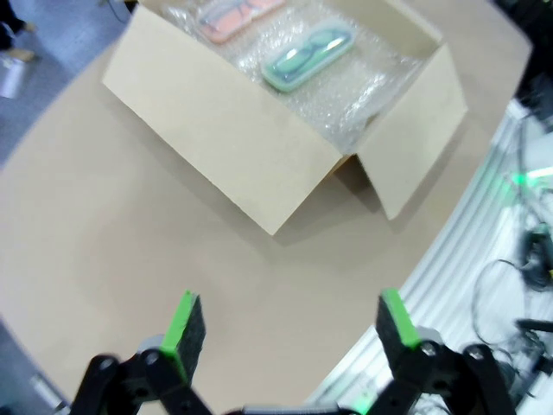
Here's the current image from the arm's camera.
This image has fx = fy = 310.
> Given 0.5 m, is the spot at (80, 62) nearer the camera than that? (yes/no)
No.
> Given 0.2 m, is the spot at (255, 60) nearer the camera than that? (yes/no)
No.
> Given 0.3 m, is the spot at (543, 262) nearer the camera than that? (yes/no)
No.
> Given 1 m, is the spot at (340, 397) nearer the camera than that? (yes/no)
Yes.
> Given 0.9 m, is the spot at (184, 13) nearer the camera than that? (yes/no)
Yes.
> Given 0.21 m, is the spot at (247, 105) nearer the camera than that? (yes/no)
No.
